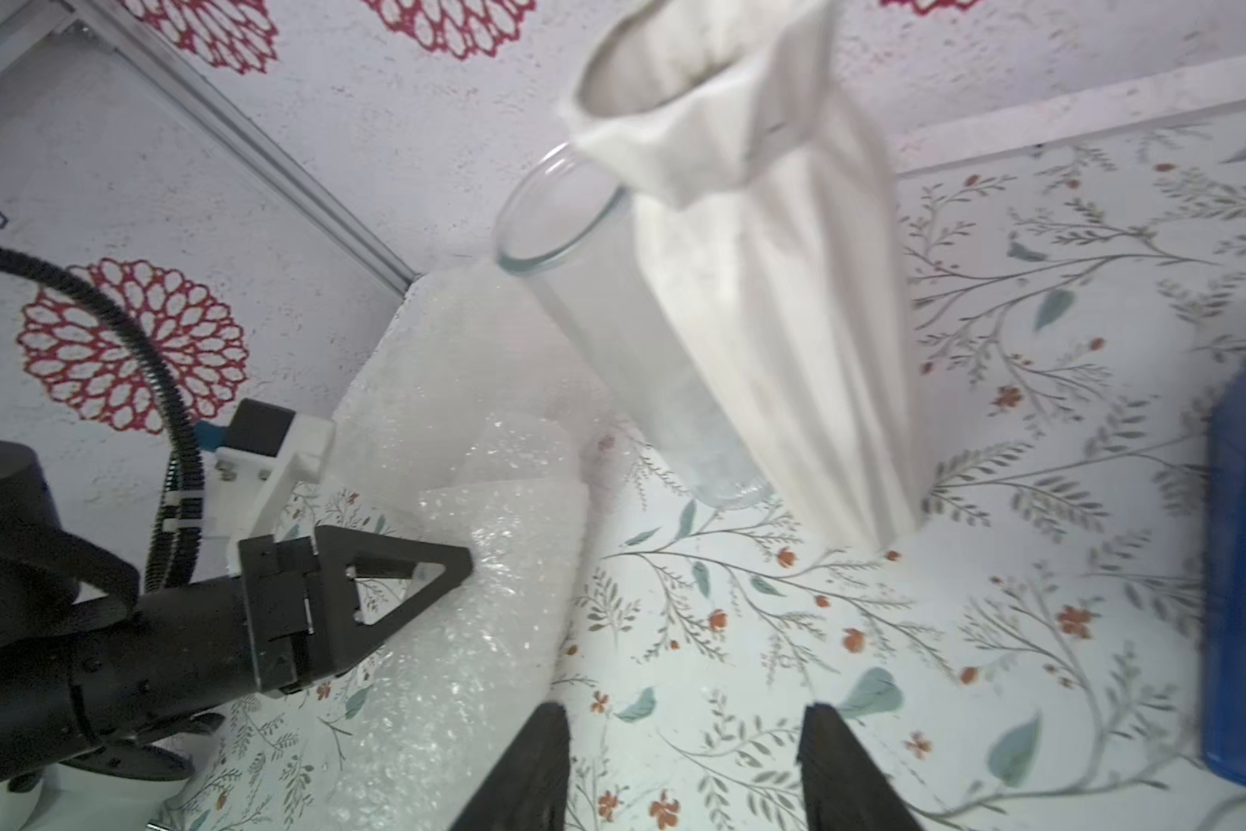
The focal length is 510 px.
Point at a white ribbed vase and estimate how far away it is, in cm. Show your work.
Pixel: (774, 315)
Endpoints: (665, 312), (896, 225)
Span in the image = sqrt((896 - 665)^2 + (312 - 225)^2) = 247 px
True span: about 6.5 cm
Distance = focal length * true span / span in the image = 510 * 6.5 / 247 = 13.4 cm
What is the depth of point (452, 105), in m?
0.499
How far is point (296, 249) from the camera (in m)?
0.662
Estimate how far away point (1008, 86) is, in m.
0.362
